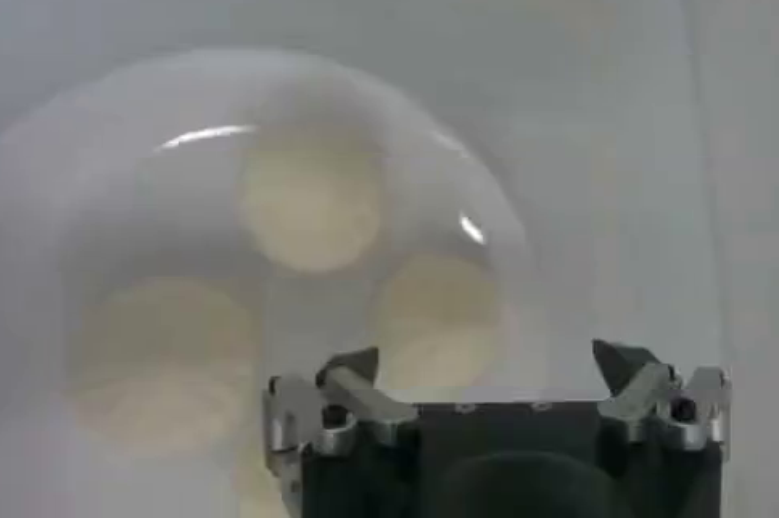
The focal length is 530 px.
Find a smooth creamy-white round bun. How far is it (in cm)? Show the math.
Pixel: (313, 171)
Opposite edges: (313, 126), (313, 271)
Size in pixels = 271 - 126 = 145 px
Actual size ~ 8.2 cm
Depth = focal length * actual size / size in pixels = 530 * 8.2 / 145 = 30.0 cm
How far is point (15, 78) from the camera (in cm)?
24.6
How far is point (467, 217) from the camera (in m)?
0.34
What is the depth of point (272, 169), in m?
0.29
